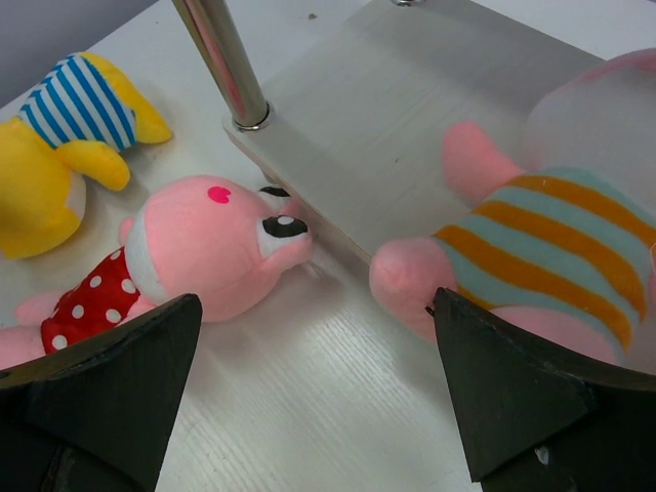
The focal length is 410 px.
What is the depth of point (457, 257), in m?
0.154
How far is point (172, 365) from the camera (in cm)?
12.3
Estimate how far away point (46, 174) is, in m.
0.300
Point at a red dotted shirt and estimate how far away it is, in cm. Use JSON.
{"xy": [89, 310], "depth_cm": 22.8}
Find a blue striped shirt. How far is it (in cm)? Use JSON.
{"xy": [74, 105], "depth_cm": 30.5}
